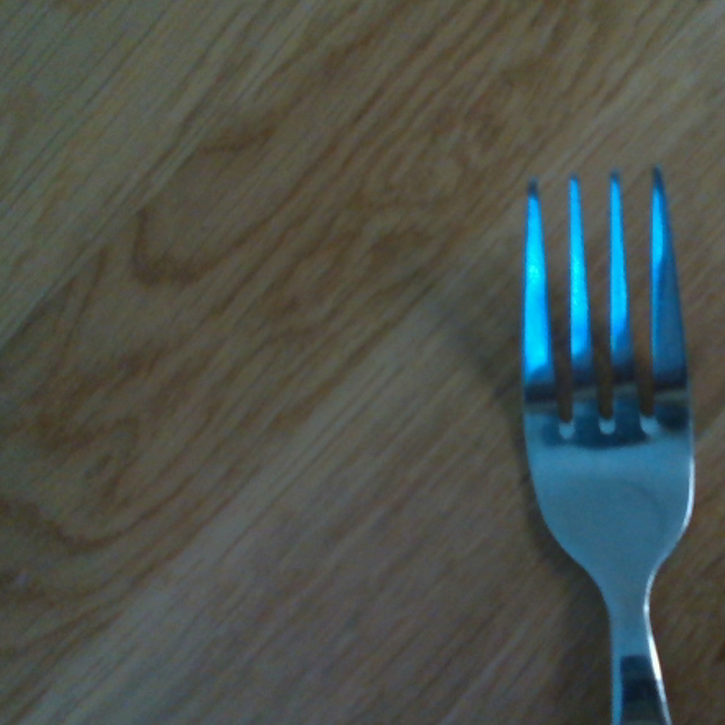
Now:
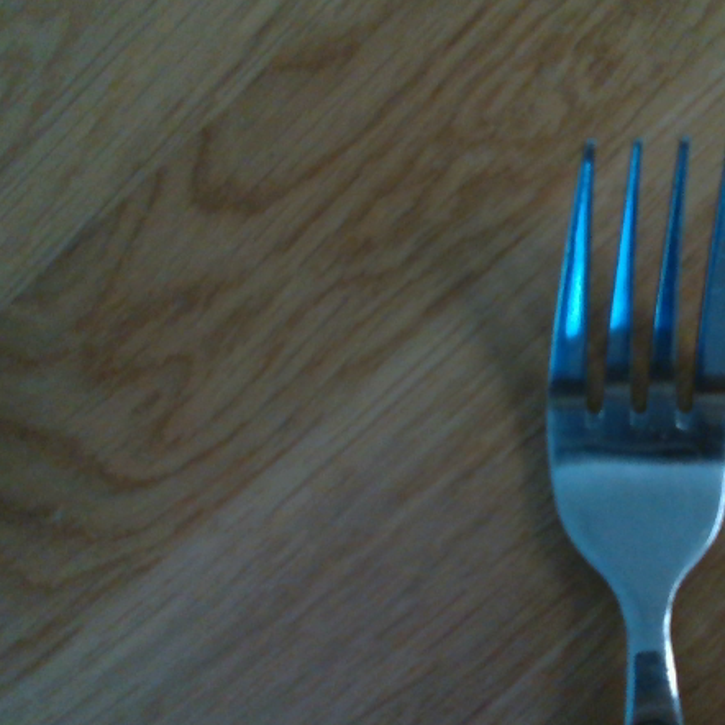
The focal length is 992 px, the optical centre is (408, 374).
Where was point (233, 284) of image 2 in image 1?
[173, 350]
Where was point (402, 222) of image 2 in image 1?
[323, 282]
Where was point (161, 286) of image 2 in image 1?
[107, 356]
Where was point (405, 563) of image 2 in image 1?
[345, 594]
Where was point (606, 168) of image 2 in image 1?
[501, 220]
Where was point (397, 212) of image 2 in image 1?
[318, 273]
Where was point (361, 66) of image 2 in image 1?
[277, 146]
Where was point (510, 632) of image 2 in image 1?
[445, 651]
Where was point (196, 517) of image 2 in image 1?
[148, 567]
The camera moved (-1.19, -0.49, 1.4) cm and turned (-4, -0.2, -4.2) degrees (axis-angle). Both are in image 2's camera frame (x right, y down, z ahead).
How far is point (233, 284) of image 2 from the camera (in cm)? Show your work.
Match in image 1: (173, 350)
Lens distortion: small
Corrected for the turn = (173, 350) rotated by (4, 0.2, 4.2) degrees = (180, 263)
Parallax in x = 180 - 233 = -53 px
Pixels from centre = 180 - 408 = -228 px
Depth = (focal length × move right - pixels from centre × move ahead) / parallax = (992 × (-1.19) - (-228) × 1.4) / (-53) = (-1180.48 - (-319.2)) / (-53) = -861.28 / (-53) = 16.3 cm
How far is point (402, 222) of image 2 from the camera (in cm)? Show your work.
Match in image 1: (323, 282)
Lens distortion: small
Corrected for the turn = (323, 282) rotated by (4, 0.2, 4.2) degrees = (335, 206)
Parallax in x = 335 - 402 = -67 px
Pixels from centre = 335 - 408 = -73 px
Depth = (focal length × move right - pixels from centre × move ahead) / parallax = (992 × (-1.19) - (-73) × 1.4) / (-67) = (-1180.48 - (-102.2)) / (-67) = -1078.28 / (-67) = 16.1 cm
